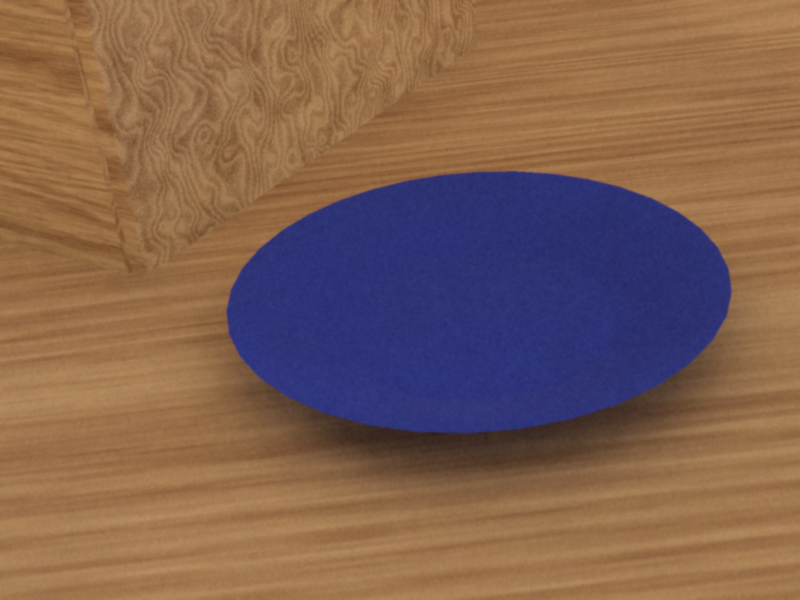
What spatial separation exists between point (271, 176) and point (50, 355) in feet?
0.544

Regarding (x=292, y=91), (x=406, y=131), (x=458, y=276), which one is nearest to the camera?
(x=458, y=276)

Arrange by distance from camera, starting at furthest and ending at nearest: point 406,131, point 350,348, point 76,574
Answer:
point 406,131 > point 350,348 > point 76,574

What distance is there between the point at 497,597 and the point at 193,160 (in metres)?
0.284

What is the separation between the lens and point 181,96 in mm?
540

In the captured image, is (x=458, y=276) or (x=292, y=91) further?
(x=292, y=91)

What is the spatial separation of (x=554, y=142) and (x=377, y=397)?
9.75 inches

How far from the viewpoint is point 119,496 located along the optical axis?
41.1cm

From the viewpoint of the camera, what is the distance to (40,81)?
512mm

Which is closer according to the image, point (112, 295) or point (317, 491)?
point (317, 491)

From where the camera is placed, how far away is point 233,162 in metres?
0.582

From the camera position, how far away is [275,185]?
61.5 cm

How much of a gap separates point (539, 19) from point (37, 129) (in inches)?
15.35

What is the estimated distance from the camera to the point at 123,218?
53.4 centimetres

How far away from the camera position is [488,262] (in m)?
0.518

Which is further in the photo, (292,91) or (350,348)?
(292,91)

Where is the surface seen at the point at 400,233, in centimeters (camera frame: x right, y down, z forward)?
(0.0, -3.0, 53.4)

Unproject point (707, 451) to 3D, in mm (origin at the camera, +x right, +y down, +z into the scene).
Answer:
(104, 51, 402)

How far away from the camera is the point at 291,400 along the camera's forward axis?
1.476 ft

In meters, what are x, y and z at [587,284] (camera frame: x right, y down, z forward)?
(0.078, -0.006, 0.495)

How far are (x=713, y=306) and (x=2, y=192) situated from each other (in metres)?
0.337

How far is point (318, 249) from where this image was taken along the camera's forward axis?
20.41 inches

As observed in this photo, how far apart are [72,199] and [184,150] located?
5.6cm
